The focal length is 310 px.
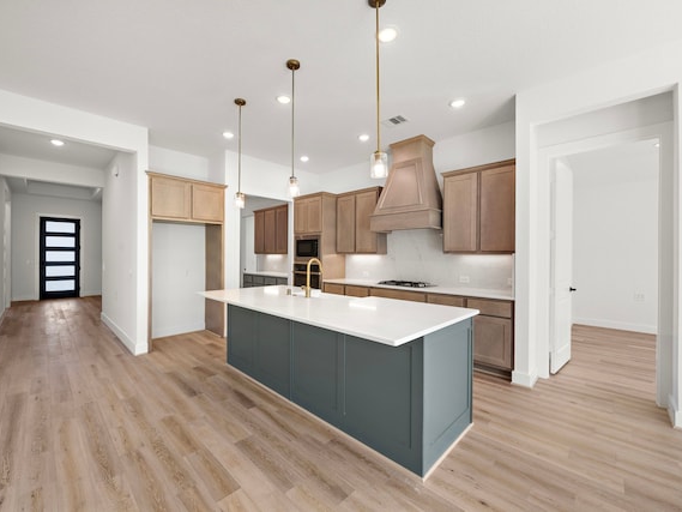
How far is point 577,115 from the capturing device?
10.5ft

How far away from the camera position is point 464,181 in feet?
13.1

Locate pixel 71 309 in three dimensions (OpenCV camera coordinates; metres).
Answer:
(-6.29, 1.26, 7.08)

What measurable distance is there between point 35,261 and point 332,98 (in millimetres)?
9893

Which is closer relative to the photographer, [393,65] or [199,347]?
[393,65]

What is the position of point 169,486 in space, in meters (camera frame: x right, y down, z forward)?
(-1.00, 1.34, 1.80)

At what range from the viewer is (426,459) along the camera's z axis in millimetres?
1941

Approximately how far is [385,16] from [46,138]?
16.3 feet

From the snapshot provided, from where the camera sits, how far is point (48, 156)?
5186 mm

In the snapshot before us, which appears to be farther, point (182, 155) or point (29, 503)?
point (182, 155)

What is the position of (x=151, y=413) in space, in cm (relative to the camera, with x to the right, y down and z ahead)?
(-161, 133, 260)

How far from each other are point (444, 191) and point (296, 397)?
10.2 ft

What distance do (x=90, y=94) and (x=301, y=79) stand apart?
2220 mm

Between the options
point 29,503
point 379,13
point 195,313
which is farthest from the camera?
point 195,313

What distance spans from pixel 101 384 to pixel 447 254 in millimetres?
4456

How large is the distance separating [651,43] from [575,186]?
3.87m

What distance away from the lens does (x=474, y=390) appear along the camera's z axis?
3244mm

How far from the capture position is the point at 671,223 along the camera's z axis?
2746mm

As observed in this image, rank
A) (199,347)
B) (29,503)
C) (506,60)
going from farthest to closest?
(199,347) → (506,60) → (29,503)

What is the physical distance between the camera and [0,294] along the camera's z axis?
603 cm

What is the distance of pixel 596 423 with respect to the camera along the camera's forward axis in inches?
103

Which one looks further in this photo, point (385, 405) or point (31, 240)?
point (31, 240)

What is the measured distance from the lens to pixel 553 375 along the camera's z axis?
3.58 m
